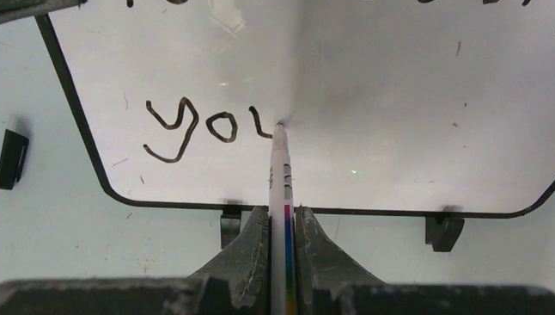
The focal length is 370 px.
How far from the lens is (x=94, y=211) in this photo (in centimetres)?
26.4

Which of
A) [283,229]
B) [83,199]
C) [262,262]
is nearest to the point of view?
[262,262]

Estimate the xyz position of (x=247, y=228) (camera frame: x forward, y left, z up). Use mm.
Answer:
(115, 9, -22)

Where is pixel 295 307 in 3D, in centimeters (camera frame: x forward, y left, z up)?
(9.4, -0.5, -3.9)

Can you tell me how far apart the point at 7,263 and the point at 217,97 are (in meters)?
0.20

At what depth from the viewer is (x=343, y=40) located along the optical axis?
17.0cm

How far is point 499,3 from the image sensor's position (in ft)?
0.52

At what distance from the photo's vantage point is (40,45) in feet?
0.90

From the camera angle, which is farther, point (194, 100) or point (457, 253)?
point (457, 253)

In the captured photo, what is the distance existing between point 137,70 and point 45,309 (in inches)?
6.44

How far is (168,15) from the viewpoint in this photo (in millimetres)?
163

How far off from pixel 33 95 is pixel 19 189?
2.70 inches

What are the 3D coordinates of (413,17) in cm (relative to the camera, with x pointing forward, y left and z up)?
(16.2, -6.0, 6.1)

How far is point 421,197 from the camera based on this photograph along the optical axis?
243 millimetres

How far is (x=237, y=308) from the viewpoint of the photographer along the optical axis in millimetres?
52

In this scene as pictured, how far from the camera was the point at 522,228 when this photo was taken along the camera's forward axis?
27.6 centimetres

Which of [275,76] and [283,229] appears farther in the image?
[275,76]

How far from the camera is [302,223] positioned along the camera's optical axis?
118mm

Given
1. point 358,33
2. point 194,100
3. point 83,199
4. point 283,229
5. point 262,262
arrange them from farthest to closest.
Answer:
point 83,199 > point 194,100 > point 358,33 > point 283,229 > point 262,262

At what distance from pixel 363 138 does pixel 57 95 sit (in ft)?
0.72

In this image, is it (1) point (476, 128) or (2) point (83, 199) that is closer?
(1) point (476, 128)

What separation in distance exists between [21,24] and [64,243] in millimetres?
163

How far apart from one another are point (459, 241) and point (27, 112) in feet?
1.09
